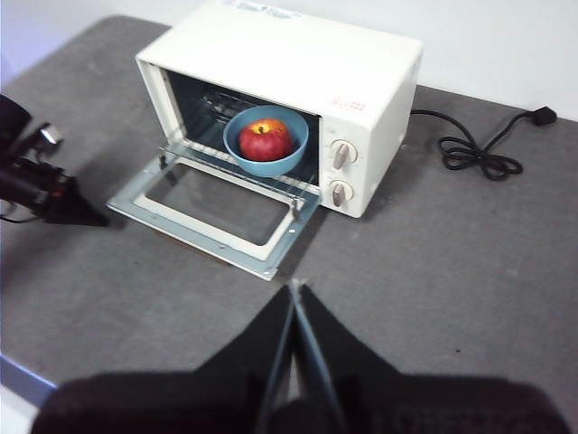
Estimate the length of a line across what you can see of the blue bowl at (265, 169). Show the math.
Physical span ≈ 11.6 cm
Opposite edges: (224, 141), (306, 141)
Apparent span = 306 - 224 = 82 px
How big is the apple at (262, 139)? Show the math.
Physical span ≈ 7.0 cm
Opposite edges: (239, 144), (289, 135)
Apparent span = √((289 - 239)² + (144 - 135)²) = 51 px
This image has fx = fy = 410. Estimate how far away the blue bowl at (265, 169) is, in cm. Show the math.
Distance = focal length · physical span / apparent span = 410 · 11.6 / 82 = 58.0 cm
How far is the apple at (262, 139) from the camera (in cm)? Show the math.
Distance = focal length · physical span / apparent span = 410 · 7.0 / 51 = 56.3 cm
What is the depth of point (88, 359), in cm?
52.1
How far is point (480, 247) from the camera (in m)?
0.606
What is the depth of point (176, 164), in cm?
73.1
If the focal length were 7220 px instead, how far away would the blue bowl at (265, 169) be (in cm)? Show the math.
Distance = focal length · physical span / apparent span = 7220 · 11.6 / 82 = 1021.4 cm
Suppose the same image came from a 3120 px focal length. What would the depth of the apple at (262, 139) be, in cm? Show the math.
Distance = focal length · physical span / apparent span = 3120 · 7.0 / 51 = 428.2 cm
